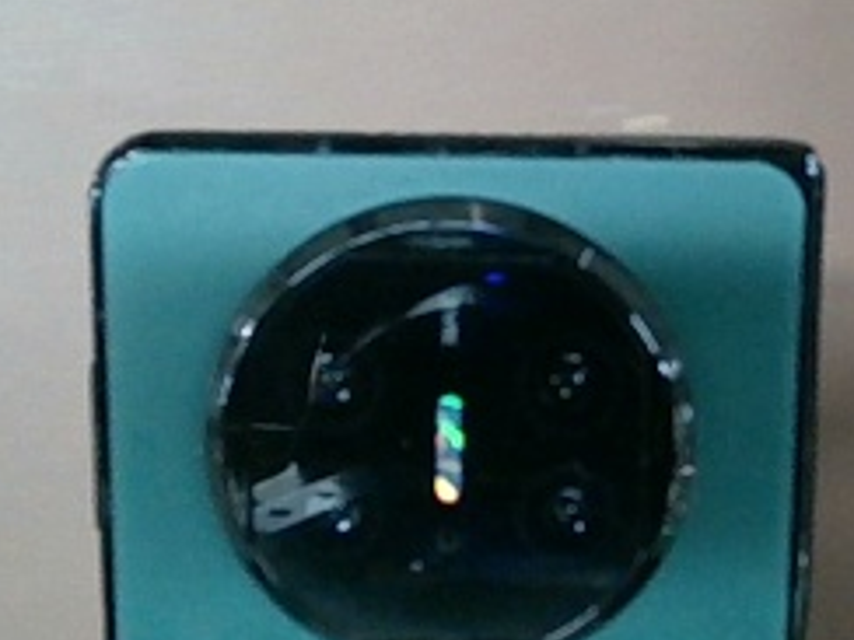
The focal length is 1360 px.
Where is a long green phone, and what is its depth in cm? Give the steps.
Location: (456, 400)
Endpoints: (110, 615), (799, 615)
Apparent size = 799 - 110 = 689 px
Physical size ~ 7.0 cm
Depth = focal length * physical size / apparent size = 1360 * 7.0 / 689 = 13.8 cm
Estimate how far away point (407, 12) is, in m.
0.314
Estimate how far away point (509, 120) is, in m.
0.317
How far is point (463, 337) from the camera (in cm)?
12.8
